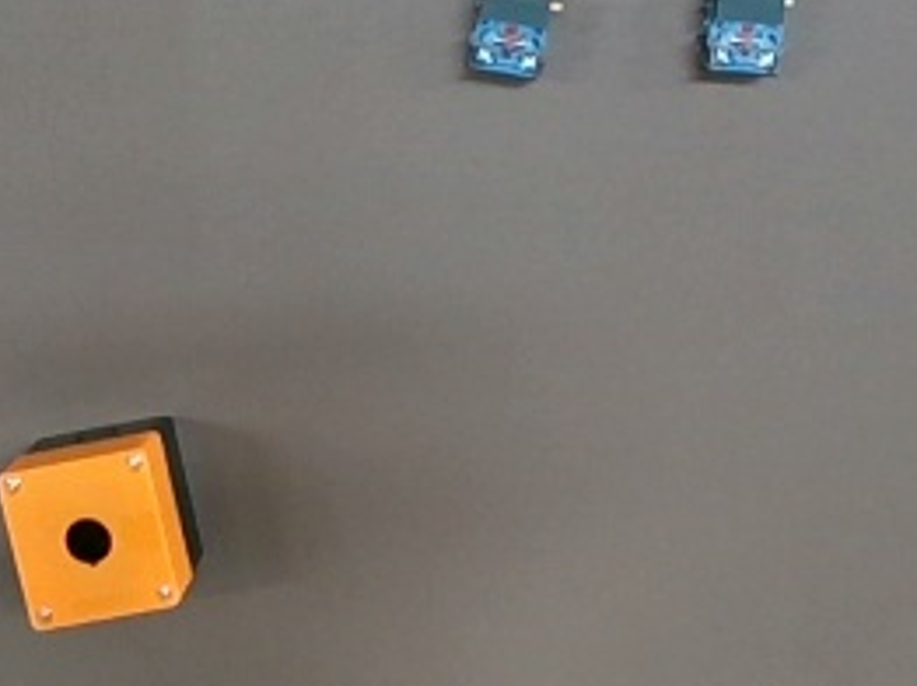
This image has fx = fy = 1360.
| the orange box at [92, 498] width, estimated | 8.5 cm |
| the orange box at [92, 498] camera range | 62.5 cm |
